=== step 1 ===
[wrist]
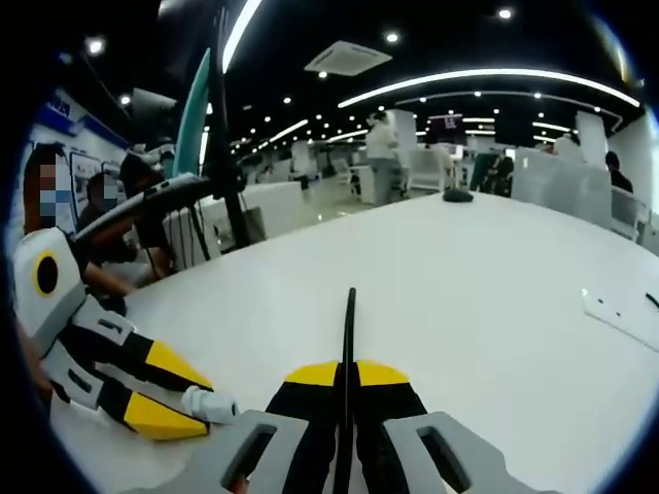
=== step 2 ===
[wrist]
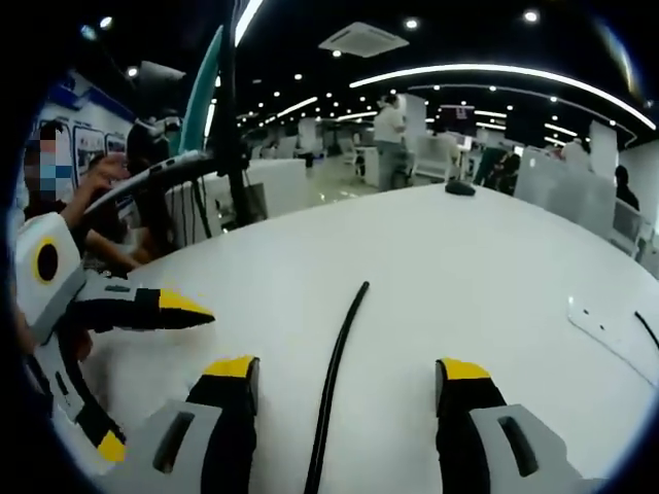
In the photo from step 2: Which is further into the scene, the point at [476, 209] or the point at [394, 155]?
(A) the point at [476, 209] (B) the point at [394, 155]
B

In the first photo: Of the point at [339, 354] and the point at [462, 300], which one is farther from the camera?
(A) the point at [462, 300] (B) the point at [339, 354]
A

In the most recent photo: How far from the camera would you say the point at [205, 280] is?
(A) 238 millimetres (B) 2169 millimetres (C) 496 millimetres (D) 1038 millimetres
A

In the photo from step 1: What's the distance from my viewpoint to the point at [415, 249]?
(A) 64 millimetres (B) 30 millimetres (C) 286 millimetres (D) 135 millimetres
C

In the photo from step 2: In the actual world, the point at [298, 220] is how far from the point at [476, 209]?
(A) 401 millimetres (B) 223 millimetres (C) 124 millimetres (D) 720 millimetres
A

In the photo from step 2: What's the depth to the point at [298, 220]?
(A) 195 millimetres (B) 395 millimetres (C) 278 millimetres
B

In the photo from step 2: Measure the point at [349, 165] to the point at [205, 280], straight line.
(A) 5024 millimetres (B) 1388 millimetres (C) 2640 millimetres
A

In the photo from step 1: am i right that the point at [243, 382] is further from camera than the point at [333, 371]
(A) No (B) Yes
B

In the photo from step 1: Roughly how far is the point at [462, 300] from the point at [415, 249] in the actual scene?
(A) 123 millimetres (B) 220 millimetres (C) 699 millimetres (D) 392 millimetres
A

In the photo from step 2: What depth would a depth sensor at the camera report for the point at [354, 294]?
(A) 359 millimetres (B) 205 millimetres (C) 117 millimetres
B

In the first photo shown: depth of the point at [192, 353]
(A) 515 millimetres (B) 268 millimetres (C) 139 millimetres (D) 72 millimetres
C

